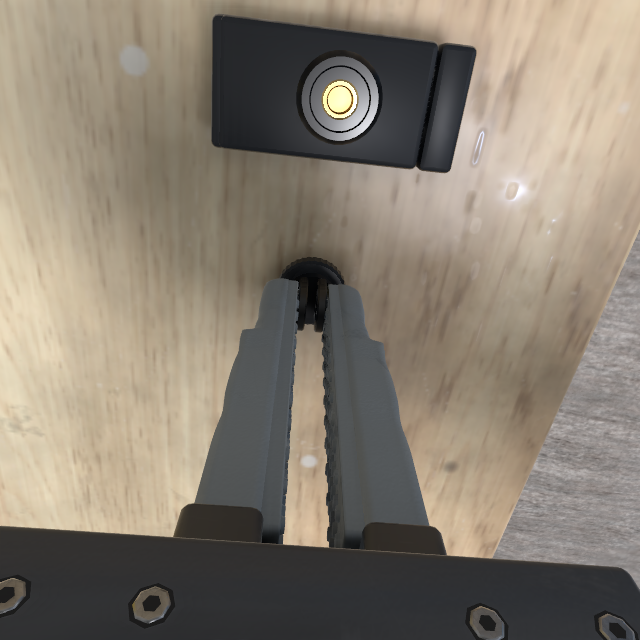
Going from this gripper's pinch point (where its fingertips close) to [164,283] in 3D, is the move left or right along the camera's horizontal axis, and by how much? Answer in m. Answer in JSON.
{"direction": "left", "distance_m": 0.055}

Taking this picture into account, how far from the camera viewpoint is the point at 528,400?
208 millimetres

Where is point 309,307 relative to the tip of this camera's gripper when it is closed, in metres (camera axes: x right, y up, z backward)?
(-0.001, -0.001, -0.005)

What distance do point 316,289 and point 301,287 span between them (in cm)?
1.1

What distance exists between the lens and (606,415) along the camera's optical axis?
132.4 cm

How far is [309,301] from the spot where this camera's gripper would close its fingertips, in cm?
0.4

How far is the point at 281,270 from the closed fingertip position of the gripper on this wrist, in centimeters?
2.0

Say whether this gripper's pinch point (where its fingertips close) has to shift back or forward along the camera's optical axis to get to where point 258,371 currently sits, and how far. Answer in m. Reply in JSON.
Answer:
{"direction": "back", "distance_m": 0.057}

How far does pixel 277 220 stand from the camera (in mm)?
171

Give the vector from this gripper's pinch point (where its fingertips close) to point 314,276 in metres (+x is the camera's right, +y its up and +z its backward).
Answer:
(0.001, 0.010, 0.000)

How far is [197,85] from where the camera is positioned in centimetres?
15.1

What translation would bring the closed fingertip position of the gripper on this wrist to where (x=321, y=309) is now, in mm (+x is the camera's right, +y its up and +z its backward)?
(4, -2, 12)

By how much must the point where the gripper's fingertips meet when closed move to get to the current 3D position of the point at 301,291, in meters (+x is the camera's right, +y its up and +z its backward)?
(-0.003, 0.004, 0.010)

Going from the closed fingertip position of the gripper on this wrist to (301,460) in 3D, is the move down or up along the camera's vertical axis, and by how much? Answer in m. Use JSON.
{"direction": "down", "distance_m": 0.070}

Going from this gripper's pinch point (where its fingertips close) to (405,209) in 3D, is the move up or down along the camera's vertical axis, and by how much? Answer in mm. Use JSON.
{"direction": "up", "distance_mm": 33}

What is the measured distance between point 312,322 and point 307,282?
0.78 inches

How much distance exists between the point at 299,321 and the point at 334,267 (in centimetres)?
2.7

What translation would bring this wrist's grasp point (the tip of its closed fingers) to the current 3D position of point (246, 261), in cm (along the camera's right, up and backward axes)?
(-2.4, 1.6, -1.0)

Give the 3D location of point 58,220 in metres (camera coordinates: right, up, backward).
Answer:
(-0.091, 0.035, -0.170)

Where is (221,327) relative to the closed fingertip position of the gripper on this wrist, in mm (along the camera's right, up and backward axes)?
(-35, -8, -22)
